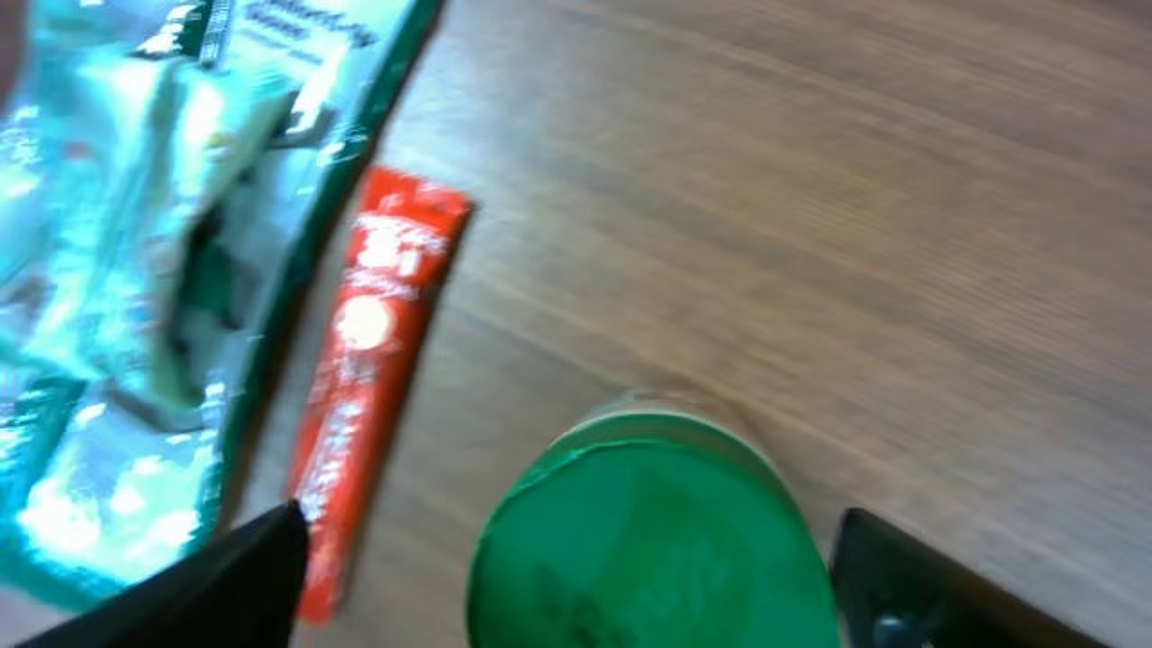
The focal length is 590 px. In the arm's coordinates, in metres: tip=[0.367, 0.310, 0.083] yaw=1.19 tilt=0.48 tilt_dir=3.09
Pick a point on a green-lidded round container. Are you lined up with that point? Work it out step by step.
Green-lidded round container: at (650, 539)
Where the gripper would land: (575, 525)
Error right in the picture ≈ 0.013 m
Error up in the picture ≈ -0.001 m
Picture right, in the arm's axes = (cos(yaw), sin(yaw)) = (cos(1.19), sin(1.19)) = (0.372, 0.928)
Picture up, in the arm's axes = (-sin(yaw), cos(yaw)) = (-0.928, 0.372)
Move = error right × picture right + error up × picture up = 0.013 × (0.372, 0.928) + (-0.001) × (-0.928, 0.372) = (0.006, 0.012) m
Goal = tip + move = (0.367, 0.310) + (0.006, 0.012) = (0.373, 0.322) m
Length of the move = √(0.006² + 0.012²) = 0.013 m
Lined up (within 0.02 m)? 0.013 < 0.02, so yes
